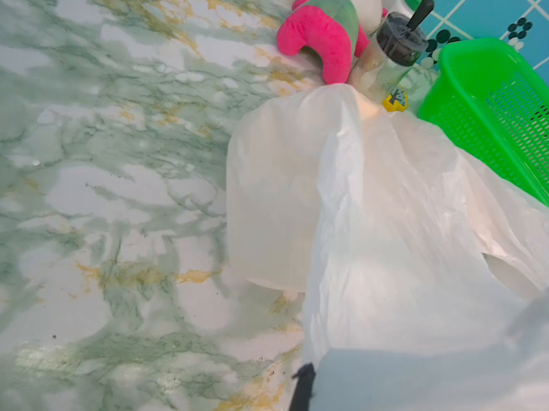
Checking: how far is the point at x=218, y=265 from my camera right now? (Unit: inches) 11.6
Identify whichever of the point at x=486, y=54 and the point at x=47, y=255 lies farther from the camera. point at x=486, y=54
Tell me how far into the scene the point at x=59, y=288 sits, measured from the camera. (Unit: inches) 9.9
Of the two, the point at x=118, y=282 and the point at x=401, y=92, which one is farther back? point at x=401, y=92
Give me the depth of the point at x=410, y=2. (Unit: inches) 17.3
